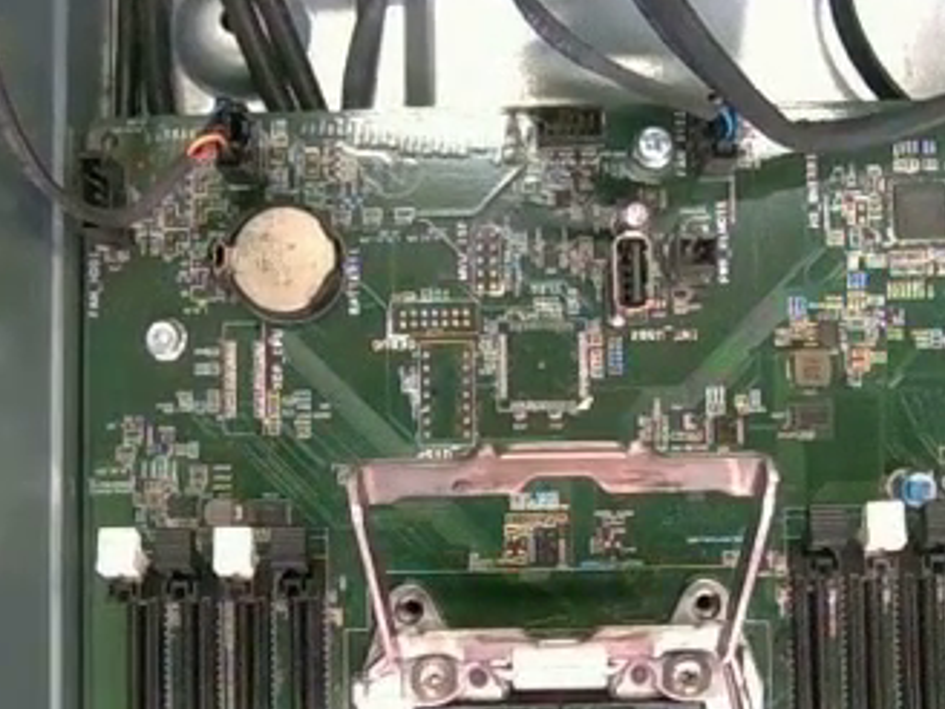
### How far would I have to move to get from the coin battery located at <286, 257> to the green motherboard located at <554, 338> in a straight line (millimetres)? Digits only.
53

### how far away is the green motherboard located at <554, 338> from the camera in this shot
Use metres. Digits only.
0.22

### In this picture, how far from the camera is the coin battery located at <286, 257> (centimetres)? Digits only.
21

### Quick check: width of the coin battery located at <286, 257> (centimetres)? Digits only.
2

